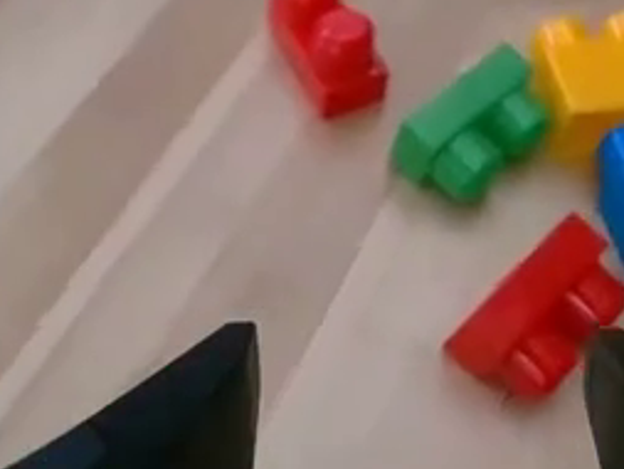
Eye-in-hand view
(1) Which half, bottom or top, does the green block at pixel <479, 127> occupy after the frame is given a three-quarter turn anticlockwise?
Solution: bottom
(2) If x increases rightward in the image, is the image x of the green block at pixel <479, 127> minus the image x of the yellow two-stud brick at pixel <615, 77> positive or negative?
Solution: negative
